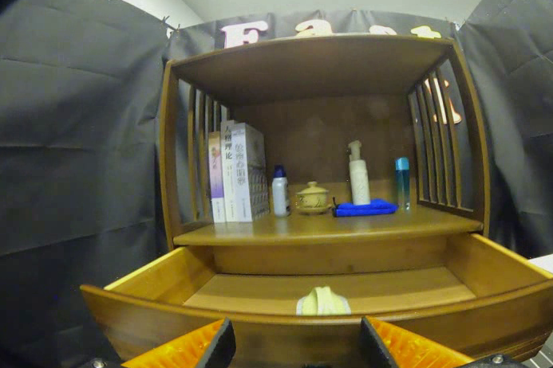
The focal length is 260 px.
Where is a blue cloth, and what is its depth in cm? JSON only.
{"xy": [365, 209], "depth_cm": 54.8}
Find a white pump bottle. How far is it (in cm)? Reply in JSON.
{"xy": [359, 176], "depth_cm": 61.8}
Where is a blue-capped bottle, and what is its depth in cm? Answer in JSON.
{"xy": [403, 182], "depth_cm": 59.5}
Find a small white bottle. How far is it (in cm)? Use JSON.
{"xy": [279, 193], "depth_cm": 60.9}
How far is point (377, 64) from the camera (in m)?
0.443
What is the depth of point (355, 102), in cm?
67.2
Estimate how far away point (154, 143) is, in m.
0.999
